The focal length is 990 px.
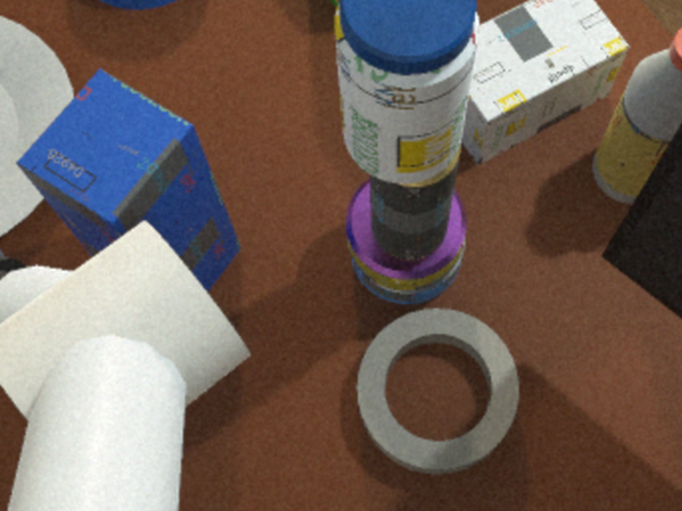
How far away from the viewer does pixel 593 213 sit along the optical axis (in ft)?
2.497

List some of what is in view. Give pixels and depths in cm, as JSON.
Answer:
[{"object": "box", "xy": [132, 175], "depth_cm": 56.1}]

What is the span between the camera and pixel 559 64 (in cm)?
71.9

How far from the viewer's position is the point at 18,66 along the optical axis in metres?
0.812

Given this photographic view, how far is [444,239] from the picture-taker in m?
0.685

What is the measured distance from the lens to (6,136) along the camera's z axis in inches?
31.45

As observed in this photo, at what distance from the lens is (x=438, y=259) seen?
680 mm

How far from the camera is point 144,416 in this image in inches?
15.46

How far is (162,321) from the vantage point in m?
0.424
